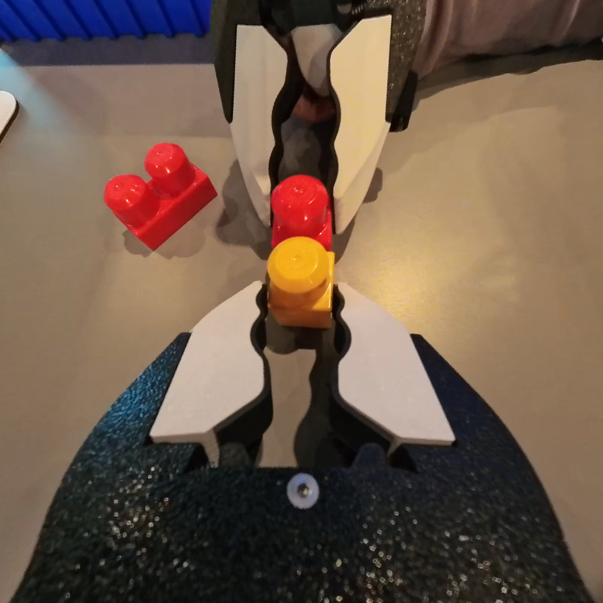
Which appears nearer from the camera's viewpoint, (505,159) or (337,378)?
(337,378)

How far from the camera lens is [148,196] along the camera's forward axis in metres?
0.169

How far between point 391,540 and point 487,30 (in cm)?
29.9

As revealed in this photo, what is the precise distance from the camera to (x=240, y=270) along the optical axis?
0.590 feet

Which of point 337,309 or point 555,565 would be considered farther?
point 337,309

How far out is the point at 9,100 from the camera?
0.259 meters

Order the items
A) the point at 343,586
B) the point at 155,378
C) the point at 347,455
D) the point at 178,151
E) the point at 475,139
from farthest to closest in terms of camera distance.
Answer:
1. the point at 475,139
2. the point at 178,151
3. the point at 347,455
4. the point at 155,378
5. the point at 343,586

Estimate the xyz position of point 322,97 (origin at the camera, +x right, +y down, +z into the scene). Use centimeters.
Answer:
(1.4, -13.3, 17.7)

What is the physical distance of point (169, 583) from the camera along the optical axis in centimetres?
3.9

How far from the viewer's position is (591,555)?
0.380 feet

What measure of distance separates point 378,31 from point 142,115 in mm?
218

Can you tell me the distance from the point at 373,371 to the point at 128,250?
195mm

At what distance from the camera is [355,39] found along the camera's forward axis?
0.397ft

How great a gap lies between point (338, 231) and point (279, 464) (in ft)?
0.422

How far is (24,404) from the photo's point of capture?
16.3 cm

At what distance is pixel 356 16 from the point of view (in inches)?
4.81

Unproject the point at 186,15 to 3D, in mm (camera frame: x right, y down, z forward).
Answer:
(-109, -271, 257)

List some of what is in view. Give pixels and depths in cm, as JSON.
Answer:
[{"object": "red one-stud block", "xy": [300, 209], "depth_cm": 12.5}, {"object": "red two-stud block", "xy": [157, 199], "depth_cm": 17.9}, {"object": "blue ribbed panel", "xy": [91, 9], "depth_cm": 26.3}, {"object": "yellow one-stud block", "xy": [300, 282], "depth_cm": 11.1}]
